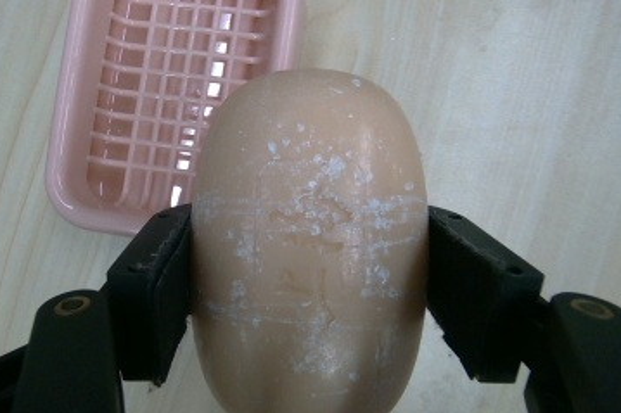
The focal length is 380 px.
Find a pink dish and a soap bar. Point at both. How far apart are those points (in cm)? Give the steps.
Pink dish: at (160, 56), depth ≈ 15.7 cm
Soap bar: at (310, 199), depth ≈ 7.4 cm
Difference across the image ≈ 8.2 cm
Depth difference = 15.7 − 7.4 = 8.3 cm
Distance = √(difference across the image² + depth difference²) = √(8.2² + 8.3²) = 11.7 cm
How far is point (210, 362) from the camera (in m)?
0.081
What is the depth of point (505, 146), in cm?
15.9
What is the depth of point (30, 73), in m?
0.174
